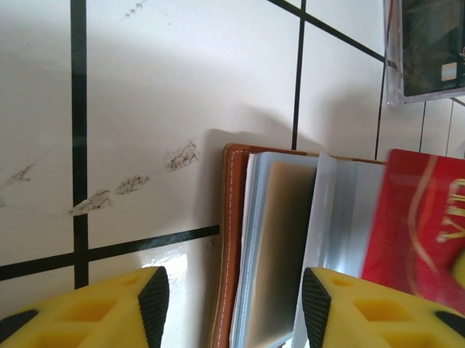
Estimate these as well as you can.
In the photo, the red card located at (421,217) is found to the right of the gripper.
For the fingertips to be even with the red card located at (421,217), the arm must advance 0.04 meters.
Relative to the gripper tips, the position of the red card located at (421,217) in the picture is higher.
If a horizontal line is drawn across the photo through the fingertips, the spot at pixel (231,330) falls below it.
